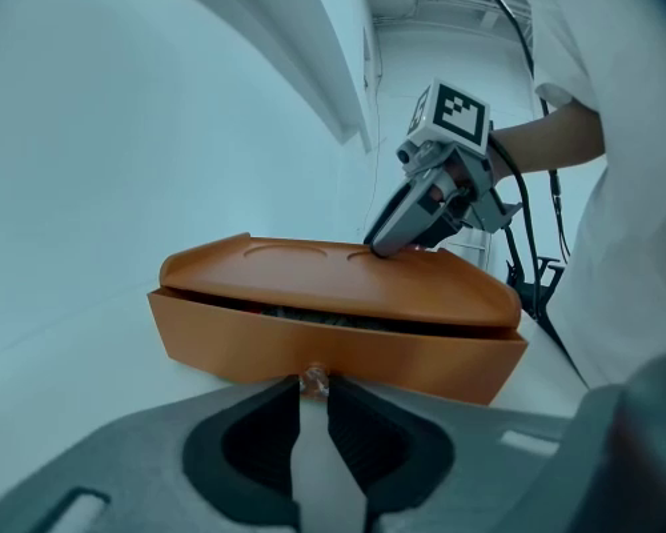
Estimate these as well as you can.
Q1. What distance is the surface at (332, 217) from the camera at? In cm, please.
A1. About 139.8 centimeters.

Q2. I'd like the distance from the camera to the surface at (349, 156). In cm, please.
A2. About 145.8 centimeters.

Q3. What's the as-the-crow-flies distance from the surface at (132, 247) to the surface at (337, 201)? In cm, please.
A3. About 139.7 centimeters.

